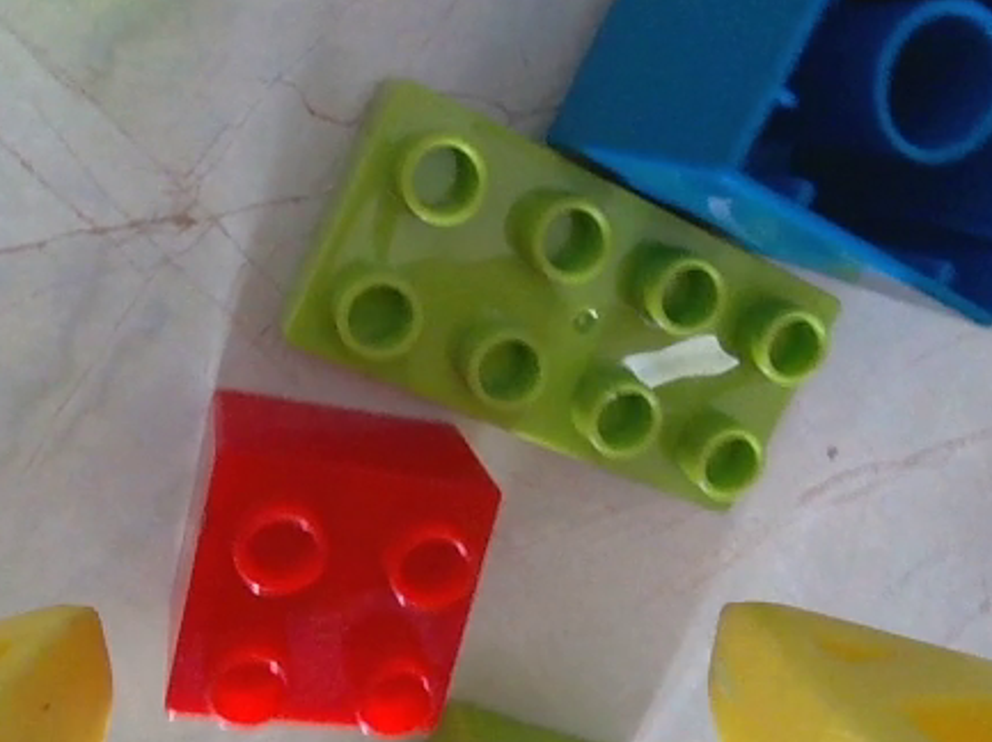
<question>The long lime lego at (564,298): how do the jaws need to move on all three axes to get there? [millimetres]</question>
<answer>Estimate: 18 millimeters to the right, 29 millimeters up and 25 millimeters forward.</answer>
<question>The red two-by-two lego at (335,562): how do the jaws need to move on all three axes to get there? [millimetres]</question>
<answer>Estimate: 7 millimeters to the left, 10 millimeters up and 2 millimeters forward.</answer>
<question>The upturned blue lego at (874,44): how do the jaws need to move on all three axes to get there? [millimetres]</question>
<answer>Estimate: 38 millimeters to the right, 60 millimeters up and 7 millimeters forward.</answer>
